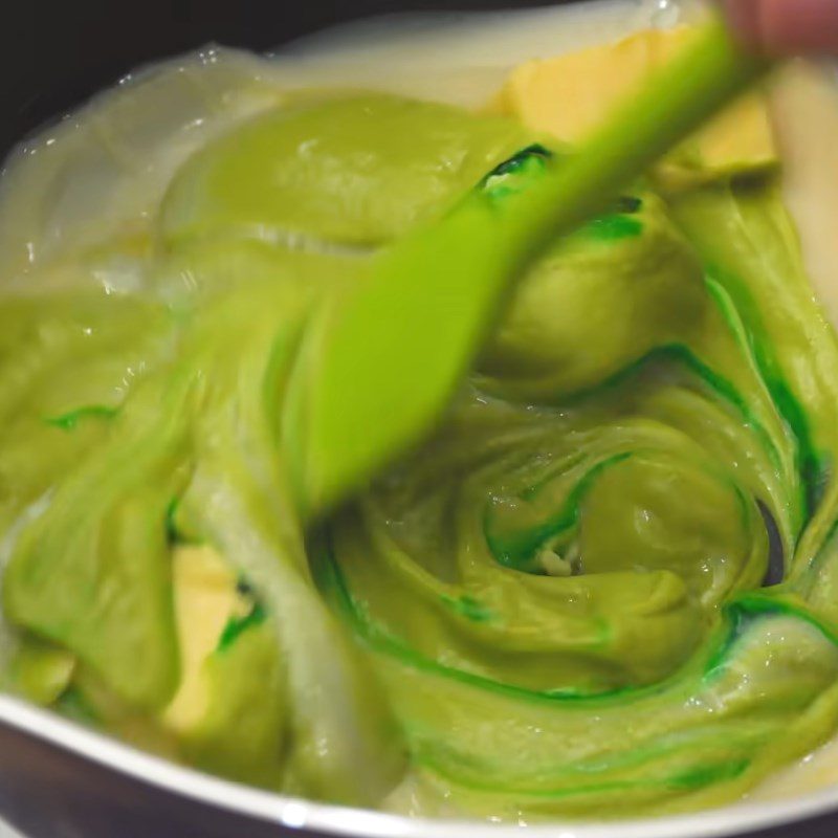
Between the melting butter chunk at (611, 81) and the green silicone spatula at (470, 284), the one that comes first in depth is the green silicone spatula.
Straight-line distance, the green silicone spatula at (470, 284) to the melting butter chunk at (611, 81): 0.112 m.
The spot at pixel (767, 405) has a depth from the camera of 0.408 m.
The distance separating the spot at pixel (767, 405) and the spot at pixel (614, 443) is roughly 0.041 m.
